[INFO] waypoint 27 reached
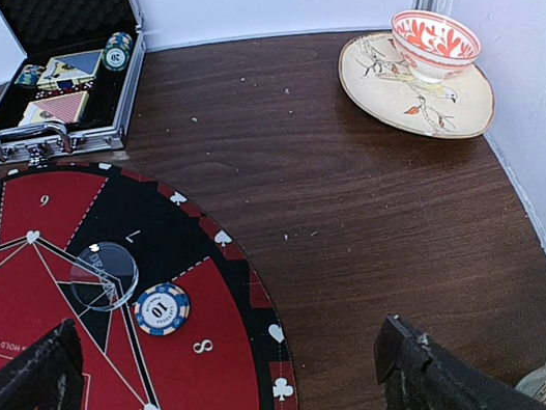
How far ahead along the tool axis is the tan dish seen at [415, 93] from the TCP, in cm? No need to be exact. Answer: 30
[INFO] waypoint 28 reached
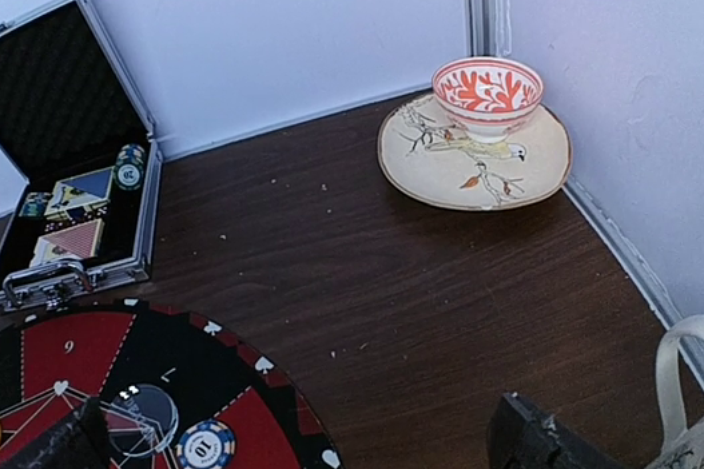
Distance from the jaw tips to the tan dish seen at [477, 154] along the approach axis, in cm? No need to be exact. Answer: 34
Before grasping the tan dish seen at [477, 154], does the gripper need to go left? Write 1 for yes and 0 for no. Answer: 0
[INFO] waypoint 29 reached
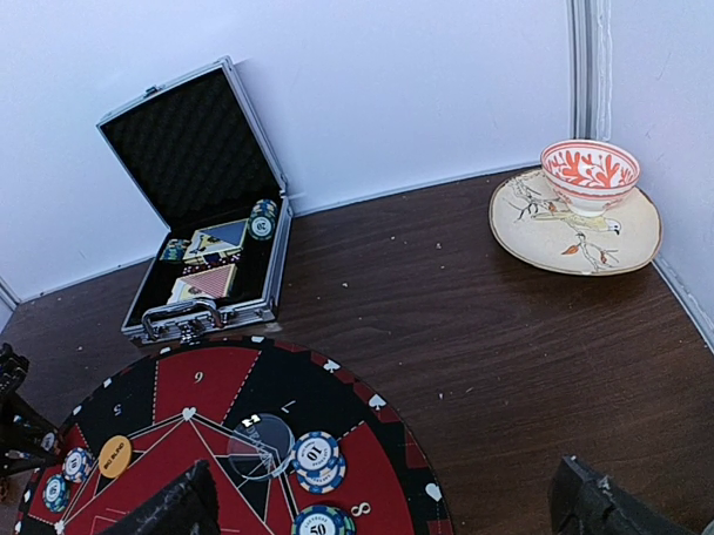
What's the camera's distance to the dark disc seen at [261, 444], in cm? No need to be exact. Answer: 30
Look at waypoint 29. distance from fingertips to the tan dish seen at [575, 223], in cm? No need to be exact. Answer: 40
